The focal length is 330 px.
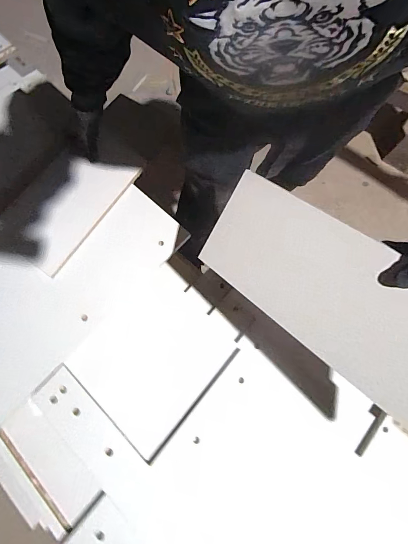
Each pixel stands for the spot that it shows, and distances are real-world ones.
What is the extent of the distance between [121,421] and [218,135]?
0.53m

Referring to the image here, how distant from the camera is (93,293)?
2.220 feet

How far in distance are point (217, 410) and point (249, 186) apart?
404 mm

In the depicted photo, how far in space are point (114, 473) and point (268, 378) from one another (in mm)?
322

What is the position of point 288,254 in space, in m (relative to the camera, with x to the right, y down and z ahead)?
(0.124, -0.033, 0.519)

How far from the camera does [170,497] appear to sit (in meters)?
0.62

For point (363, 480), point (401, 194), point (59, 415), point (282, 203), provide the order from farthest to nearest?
point (401, 194), point (363, 480), point (59, 415), point (282, 203)

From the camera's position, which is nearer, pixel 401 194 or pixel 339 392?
pixel 339 392

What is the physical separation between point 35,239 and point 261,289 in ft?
1.57

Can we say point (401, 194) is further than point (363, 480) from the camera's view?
Yes

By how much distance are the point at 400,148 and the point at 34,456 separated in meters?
1.65

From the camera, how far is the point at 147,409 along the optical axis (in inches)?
25.17

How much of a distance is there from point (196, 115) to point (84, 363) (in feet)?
1.64

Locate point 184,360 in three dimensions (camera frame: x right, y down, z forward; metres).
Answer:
(-0.045, 0.165, 0.687)

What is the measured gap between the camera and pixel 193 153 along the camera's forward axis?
0.55m

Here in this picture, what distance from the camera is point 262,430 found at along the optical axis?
0.67 m

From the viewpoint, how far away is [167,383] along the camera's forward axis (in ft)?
2.18

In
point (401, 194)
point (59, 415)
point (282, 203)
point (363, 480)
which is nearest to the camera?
point (282, 203)

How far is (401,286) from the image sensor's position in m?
0.42

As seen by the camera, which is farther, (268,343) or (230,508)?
(268,343)

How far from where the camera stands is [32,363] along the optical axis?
614 mm

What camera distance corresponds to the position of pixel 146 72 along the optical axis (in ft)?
4.64

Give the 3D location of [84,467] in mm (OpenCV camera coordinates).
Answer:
(-212, 329, 608)
